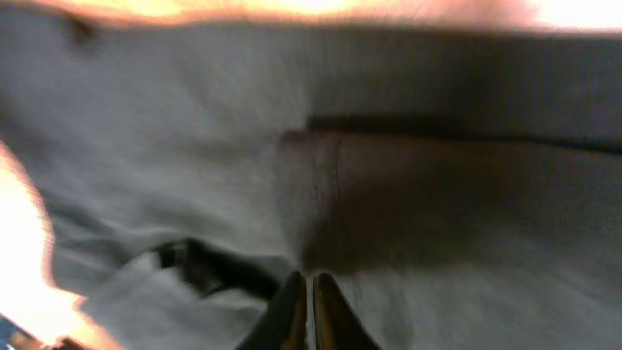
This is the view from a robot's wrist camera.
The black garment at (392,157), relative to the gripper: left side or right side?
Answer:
right
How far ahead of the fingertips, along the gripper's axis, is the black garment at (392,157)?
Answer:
approximately 2.8 cm
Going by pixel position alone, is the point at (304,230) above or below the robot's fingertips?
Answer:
above
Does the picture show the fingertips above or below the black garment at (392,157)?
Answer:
below
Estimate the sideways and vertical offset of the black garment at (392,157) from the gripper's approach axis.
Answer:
right: 2.8 cm, up: 3.2 cm
